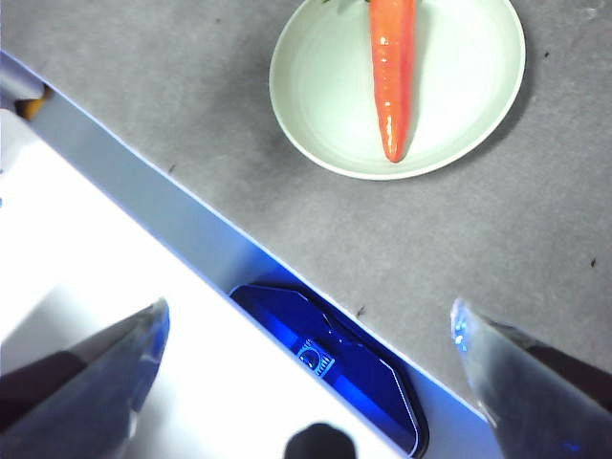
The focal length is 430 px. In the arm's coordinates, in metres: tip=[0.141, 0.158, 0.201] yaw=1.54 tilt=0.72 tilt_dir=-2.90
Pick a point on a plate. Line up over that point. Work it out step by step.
Plate: pixel (470, 40)
Spot straight below the gripper: (371, 345)
Error right in the picture: about 0.090 m
Error up in the picture: about 0.239 m
Picture right, in the arm's axes = (cos(yaw), sin(yaw)) = (cos(1.54), sin(1.54)) = (0.031, 1.000)
Picture up, in the arm's axes = (-sin(yaw), cos(yaw)) = (-1.000, 0.031)
Move = error right * picture right + error up * picture up = 0.090 * (0.031, 1.000) + 0.239 * (-1.000, 0.031) = (-0.236, 0.097) m
Target = tip + move = (0.141, 0.158) + (-0.236, 0.097) = (-0.095, 0.255) m
Length of the move = sqrt((-0.236)^2 + 0.097^2) = 0.255 m
Already lined up (within 0.02 m)? 0.255 >= 0.02, so no
